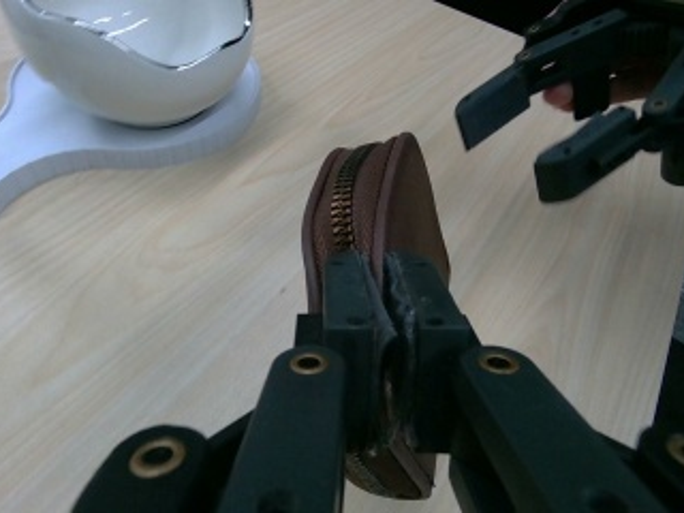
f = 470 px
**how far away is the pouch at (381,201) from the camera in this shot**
13.5 cm.

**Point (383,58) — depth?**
41.8 cm.

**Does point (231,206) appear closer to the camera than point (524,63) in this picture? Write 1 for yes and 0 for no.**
0

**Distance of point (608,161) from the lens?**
17.6 cm.

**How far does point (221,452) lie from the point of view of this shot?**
6.2 cm.

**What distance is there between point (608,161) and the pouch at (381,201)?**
10.1 cm.

